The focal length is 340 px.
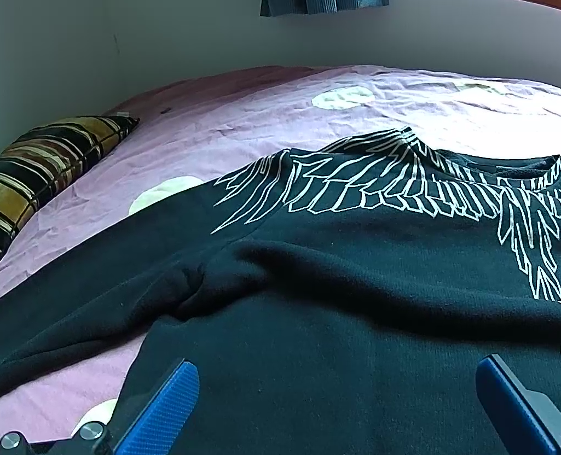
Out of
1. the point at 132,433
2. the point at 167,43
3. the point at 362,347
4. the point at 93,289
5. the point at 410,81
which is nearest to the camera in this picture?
the point at 132,433

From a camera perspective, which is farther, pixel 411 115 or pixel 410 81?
pixel 410 81

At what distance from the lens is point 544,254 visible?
0.199 m

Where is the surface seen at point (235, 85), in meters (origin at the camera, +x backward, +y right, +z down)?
(-0.661, -0.103, -0.299)

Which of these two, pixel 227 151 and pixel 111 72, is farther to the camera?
pixel 111 72

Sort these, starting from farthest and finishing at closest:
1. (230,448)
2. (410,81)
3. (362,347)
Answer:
(410,81), (362,347), (230,448)

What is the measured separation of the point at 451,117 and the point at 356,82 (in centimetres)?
20.3

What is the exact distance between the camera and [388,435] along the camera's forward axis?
133 mm

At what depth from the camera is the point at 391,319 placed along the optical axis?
0.185 metres

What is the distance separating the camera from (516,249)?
0.682 ft

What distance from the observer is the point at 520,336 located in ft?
0.504

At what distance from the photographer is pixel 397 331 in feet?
0.587

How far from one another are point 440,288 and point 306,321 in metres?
0.086

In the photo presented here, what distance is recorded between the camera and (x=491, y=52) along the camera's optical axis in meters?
0.584

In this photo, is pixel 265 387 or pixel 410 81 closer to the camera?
pixel 265 387

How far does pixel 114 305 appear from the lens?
22.7 centimetres

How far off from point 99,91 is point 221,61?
41.1 centimetres

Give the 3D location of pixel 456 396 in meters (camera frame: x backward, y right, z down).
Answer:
(-0.140, 0.088, 0.085)

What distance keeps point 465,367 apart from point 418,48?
2.394 ft

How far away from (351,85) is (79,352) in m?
0.546

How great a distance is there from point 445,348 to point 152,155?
0.456 metres

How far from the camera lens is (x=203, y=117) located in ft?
1.814

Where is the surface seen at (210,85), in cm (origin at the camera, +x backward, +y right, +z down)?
(-70.5, -16.5, -32.2)
